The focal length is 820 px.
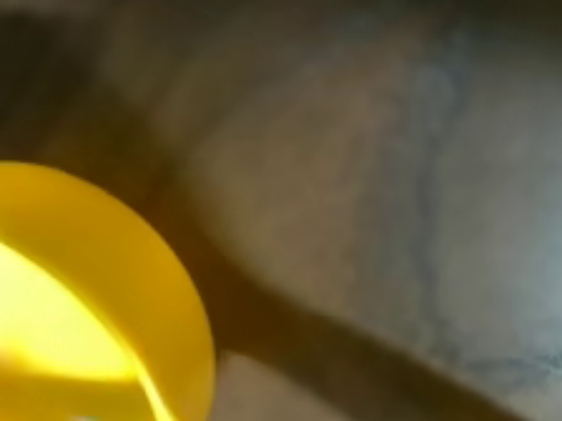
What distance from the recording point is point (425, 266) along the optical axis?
0.365 ft

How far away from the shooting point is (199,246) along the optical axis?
5.14 inches

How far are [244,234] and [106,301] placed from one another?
25mm

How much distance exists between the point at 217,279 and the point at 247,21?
4.3cm

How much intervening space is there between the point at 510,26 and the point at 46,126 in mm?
78

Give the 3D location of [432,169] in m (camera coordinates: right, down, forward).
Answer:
(0.020, -0.005, 0.105)

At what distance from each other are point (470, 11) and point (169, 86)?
0.151 feet

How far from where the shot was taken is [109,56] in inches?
4.89

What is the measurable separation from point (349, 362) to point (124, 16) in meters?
0.061

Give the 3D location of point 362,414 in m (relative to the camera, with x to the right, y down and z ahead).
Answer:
(0.013, 0.033, 0.128)

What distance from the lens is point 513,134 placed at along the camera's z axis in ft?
0.321

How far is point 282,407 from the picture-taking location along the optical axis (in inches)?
5.37

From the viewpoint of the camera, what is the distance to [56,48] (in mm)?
129

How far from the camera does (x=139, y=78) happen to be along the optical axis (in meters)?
0.123

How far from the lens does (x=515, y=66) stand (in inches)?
3.72

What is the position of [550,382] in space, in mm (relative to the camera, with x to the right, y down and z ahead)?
(37, 24, 109)

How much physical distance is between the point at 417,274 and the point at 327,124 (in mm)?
24

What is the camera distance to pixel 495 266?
0.106 metres
